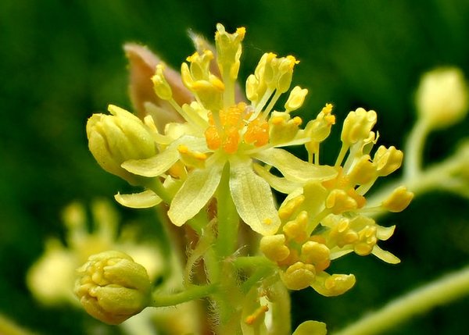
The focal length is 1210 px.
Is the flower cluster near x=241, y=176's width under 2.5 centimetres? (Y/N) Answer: Y
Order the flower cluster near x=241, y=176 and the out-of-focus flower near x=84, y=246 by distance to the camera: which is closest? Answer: The flower cluster
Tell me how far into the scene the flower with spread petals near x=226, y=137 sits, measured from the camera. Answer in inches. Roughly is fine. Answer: 2 inches
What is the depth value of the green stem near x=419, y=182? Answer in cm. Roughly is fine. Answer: 7 centimetres
